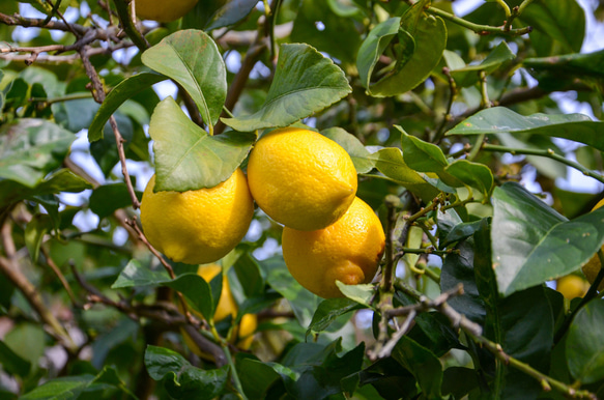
Camera distance of the ripe lemon at [198, 220]? Reply in plain English.
The camera is 18.4 inches from the ripe lemon at [198, 220].
How far is the ripe lemon at [198, 220] located from the large leaf at [296, 89]? Reply in plain English.
Approximately 3.8 inches.
How far into the scene is the large leaf at [296, 89], counting from the camera? Reply in plain English.
I'd estimate 18.8 inches.
What is the direct line distance between the spot at [295, 78] and the spot at [290, 176]? Reply in plain English.
Roughly 2.5 inches.
